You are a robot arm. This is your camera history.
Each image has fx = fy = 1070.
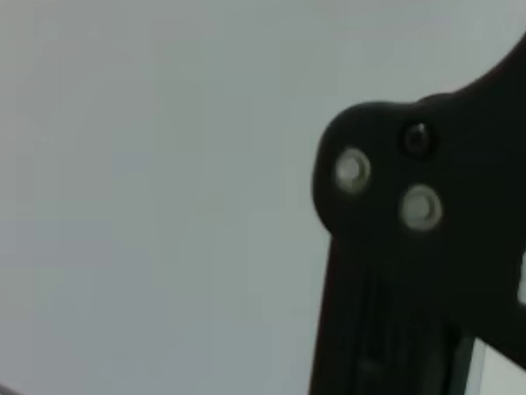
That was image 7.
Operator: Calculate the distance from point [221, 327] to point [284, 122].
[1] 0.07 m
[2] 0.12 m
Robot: 2
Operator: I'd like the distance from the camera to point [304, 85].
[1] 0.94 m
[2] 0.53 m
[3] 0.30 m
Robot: 2
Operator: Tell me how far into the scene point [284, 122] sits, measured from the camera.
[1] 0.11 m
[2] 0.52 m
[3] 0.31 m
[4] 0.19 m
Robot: 2
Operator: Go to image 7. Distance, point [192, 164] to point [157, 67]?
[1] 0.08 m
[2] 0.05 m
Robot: 2
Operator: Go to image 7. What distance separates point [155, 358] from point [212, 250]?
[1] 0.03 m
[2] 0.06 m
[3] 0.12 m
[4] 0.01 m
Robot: 2
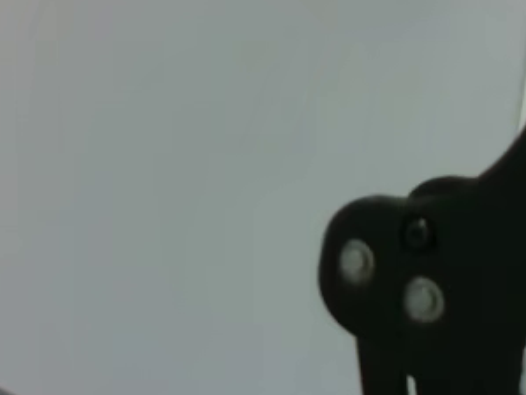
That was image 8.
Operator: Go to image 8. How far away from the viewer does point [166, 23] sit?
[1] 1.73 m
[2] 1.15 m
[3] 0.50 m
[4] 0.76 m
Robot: 3
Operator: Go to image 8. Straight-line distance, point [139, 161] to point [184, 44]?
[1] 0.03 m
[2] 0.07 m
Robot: 2
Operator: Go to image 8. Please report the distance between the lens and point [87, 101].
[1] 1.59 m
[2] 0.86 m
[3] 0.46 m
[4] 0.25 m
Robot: 3
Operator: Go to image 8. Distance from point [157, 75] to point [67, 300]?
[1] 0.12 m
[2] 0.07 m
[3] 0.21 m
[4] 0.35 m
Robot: 1
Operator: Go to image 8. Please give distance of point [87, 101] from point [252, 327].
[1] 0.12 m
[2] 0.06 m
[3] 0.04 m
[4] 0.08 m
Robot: 1
